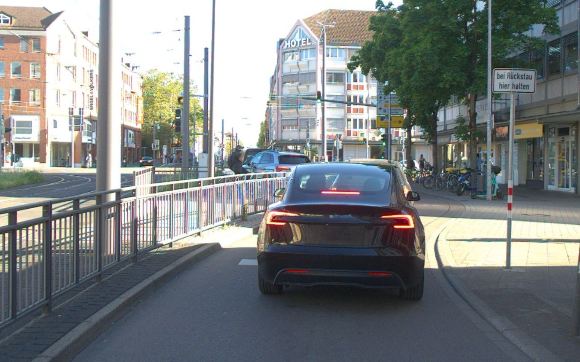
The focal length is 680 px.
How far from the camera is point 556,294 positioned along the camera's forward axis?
756 cm

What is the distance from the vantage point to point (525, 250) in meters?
11.1

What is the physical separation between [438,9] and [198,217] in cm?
1902

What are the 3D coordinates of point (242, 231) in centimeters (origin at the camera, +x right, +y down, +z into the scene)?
(-87, 88, 1258)

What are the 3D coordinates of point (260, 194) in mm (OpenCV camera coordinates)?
(-661, 299, 15256)

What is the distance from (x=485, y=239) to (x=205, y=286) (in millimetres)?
6604

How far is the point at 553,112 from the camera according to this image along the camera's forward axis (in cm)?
3219

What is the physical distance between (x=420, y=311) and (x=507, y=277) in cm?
214

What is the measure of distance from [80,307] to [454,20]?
23598 millimetres

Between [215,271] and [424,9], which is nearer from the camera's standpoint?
[215,271]

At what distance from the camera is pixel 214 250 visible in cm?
1070

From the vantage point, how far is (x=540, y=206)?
22.0m

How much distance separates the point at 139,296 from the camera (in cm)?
700

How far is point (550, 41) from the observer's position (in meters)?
32.1

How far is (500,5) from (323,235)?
81.5 ft

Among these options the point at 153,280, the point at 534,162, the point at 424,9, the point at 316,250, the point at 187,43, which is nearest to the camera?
the point at 316,250

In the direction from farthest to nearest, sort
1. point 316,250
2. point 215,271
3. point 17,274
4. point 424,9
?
point 424,9
point 215,271
point 316,250
point 17,274

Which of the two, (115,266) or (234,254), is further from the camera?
(234,254)

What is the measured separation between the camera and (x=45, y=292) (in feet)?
19.6

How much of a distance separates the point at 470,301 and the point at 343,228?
5.72 feet

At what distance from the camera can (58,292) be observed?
625 cm

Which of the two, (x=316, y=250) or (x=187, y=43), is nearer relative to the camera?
(x=316, y=250)

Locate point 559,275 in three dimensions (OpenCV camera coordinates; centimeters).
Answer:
(350, 117, 887)
